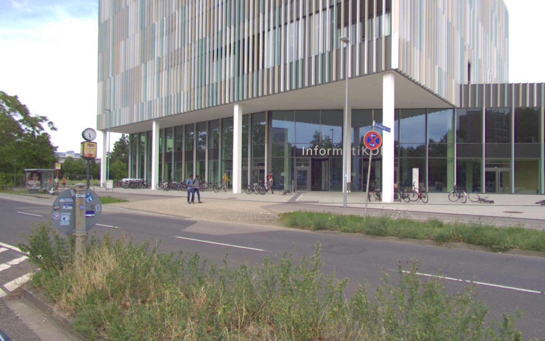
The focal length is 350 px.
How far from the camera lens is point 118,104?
46676mm

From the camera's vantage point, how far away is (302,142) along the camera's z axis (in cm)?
3434

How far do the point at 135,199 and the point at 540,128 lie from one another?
3586 centimetres

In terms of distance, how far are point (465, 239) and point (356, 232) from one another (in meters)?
2.87

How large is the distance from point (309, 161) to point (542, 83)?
22159 mm

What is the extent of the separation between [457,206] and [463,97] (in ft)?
58.7

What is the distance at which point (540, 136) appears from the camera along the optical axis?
3095 cm

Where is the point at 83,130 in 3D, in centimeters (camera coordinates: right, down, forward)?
(-1434, -293, 2671)

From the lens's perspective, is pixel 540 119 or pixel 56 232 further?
pixel 540 119

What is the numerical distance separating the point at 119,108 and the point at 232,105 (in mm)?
21853

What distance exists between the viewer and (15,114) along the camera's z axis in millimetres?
50400

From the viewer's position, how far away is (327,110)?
33838 mm

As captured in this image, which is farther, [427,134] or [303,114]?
[303,114]

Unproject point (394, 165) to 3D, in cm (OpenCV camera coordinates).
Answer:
(781, -28, 2205)

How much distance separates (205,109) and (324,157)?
12.5 metres

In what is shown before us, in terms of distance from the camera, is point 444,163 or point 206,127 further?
point 444,163

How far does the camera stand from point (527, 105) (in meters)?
31.1

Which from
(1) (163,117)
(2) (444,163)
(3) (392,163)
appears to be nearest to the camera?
(3) (392,163)

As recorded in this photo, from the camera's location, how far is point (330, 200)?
24.0m

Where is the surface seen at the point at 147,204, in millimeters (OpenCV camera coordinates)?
(-8079, 2123, 22652)

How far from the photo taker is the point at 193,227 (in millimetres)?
11725

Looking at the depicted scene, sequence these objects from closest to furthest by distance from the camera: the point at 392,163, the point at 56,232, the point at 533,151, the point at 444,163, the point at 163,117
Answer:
the point at 56,232 → the point at 392,163 → the point at 533,151 → the point at 163,117 → the point at 444,163

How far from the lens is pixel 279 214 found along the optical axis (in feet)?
50.4
